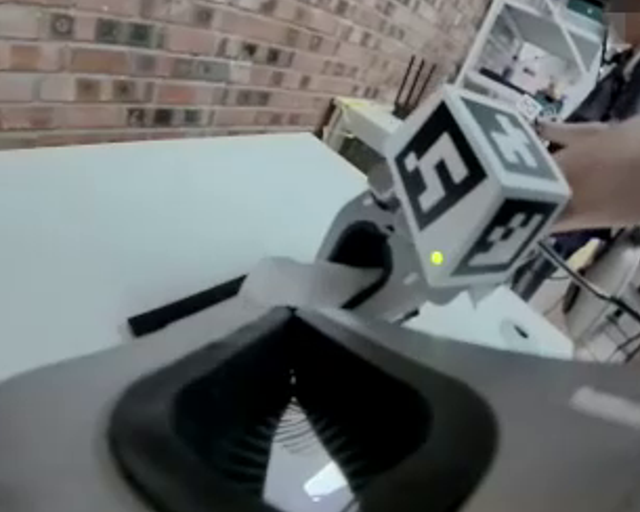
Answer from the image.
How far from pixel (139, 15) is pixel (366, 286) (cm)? 58.9
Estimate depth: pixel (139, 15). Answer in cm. 39.8
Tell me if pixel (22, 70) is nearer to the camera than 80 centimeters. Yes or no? yes
